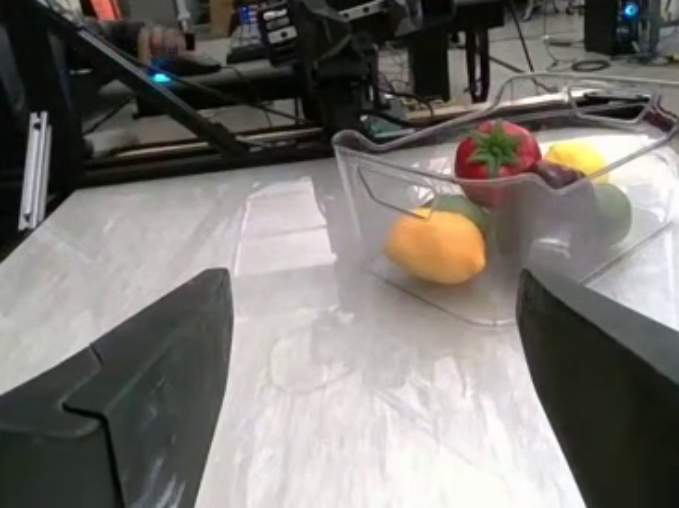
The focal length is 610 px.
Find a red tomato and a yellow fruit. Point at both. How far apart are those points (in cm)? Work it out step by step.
Red tomato: at (499, 152), depth ≈ 42.3 cm
Yellow fruit: at (433, 238), depth ≈ 40.7 cm
Difference across the image ≈ 7.7 cm
Depth difference = 42.3 - 40.7 = 1.6 cm
Straight-line distance = √(difference across the image² + depth difference²) = √(7.7² + 1.6²) = 7.9 cm
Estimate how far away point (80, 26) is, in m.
0.677
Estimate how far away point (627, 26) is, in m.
4.746
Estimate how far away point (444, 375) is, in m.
0.351
